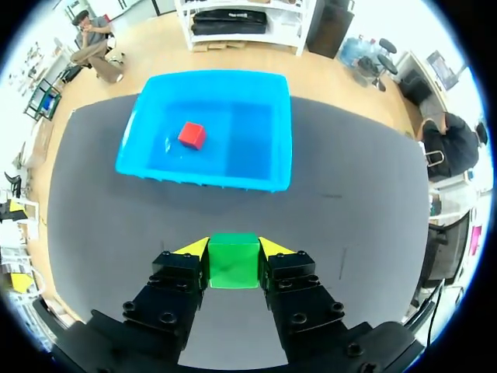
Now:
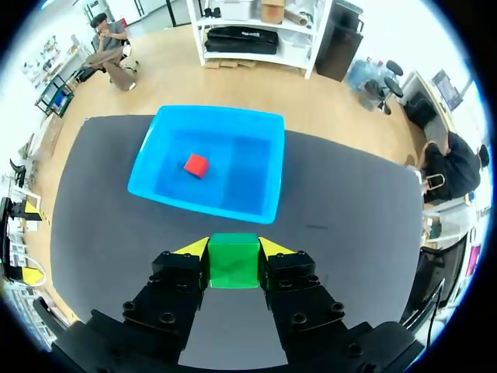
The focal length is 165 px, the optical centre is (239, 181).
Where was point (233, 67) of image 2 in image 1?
[222, 49]
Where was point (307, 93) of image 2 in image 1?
[299, 70]
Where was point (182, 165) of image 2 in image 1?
[176, 135]
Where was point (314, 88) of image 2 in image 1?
[307, 66]
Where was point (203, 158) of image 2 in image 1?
[199, 126]
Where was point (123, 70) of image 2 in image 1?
[109, 63]
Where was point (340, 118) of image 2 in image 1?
[335, 94]
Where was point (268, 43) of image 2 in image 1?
[256, 22]
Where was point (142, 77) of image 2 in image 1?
[129, 68]
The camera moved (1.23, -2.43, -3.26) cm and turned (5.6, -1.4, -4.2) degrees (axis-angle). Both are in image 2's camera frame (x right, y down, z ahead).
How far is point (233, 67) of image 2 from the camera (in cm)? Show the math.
Same point in image 1: (222, 49)
Lens distortion: too large to triangulate
Depth by eye ≈ 137.0 cm
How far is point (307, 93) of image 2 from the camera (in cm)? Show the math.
Same point in image 1: (299, 70)
Lens distortion: too large to triangulate
Depth by eye ≈ 125.1 cm
